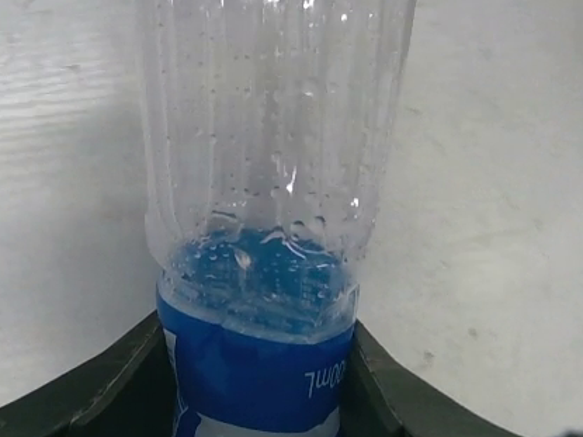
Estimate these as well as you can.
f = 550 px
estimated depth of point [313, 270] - 13 centimetres.
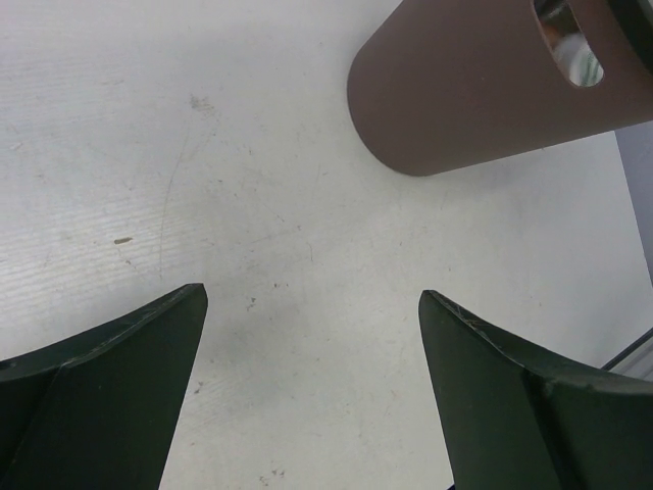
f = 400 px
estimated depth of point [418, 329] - 42 centimetres.
